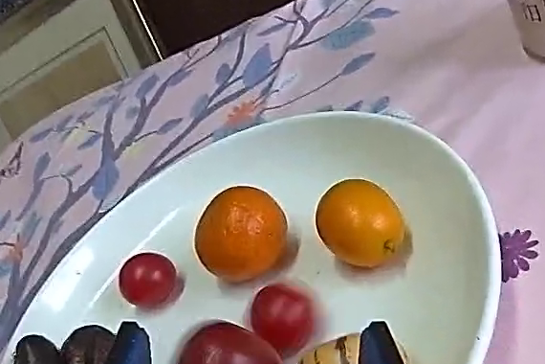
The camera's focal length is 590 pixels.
If the red tomato @ <148, 277> were pushed to the left in the image, would it end up nearer the photo's centre? Answer: No
Which way should the wrist camera pan, right or left, to push the white dish @ <435, 298> out of the image soonest? Answer: Left
If the arm picks up the orange fruit @ <239, 238> and sets it down on the red tomato @ <148, 277>, is its sideways motion in the image rightward? Answer: No
